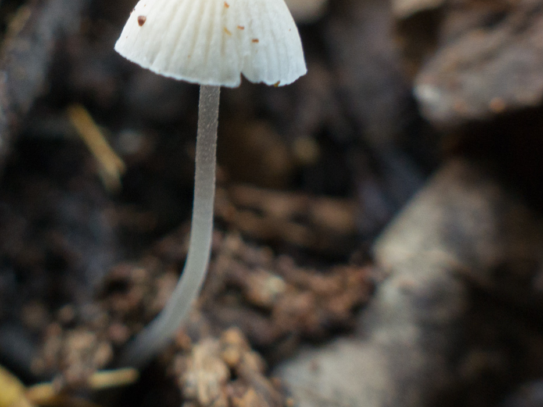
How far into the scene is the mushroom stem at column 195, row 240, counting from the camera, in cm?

Estimated at 5.5 cm.

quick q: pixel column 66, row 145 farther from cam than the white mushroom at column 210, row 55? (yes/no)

Yes

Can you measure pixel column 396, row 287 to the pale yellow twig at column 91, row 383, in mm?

Somewhere around 27 mm.

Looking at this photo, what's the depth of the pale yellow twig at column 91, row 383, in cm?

Around 6.3 cm.

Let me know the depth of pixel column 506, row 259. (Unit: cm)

I'd estimate 6.7 cm.

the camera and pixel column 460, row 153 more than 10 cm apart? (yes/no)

No

